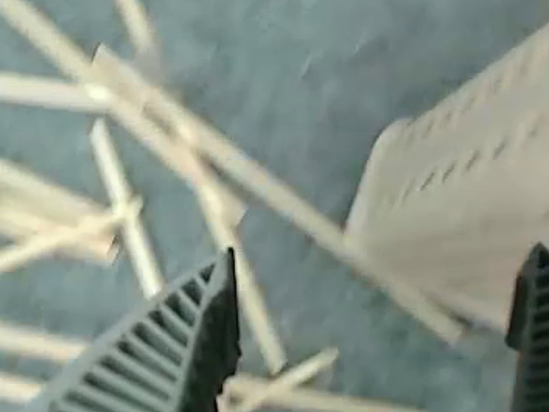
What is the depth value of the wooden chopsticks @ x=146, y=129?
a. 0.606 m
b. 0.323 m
b. 0.323 m
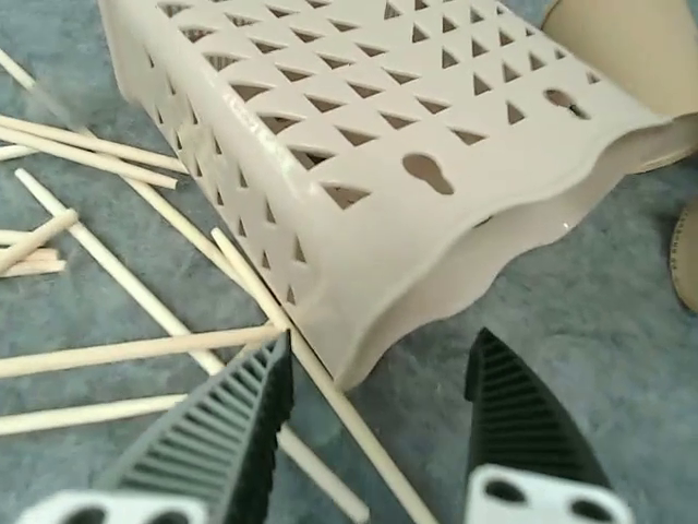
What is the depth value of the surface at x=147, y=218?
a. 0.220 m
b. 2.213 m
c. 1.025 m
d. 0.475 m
a. 0.220 m
